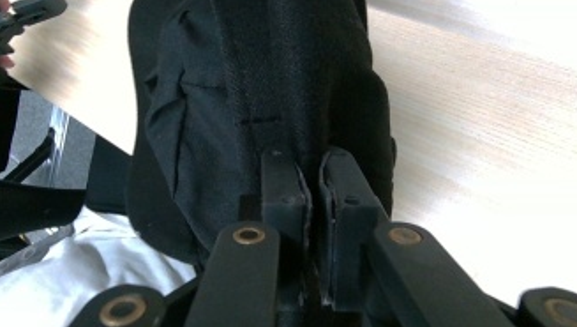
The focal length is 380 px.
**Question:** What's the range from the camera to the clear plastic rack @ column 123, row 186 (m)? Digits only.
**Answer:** not found

**Question:** Along the viewing direction, how far away is the spot at pixel column 434, row 23 (m)? Digits only.
**Answer:** 0.235

**Question:** What distance separates the spot at pixel column 78, row 154 from the camera (m)? Digits only.
**Answer:** 1.298

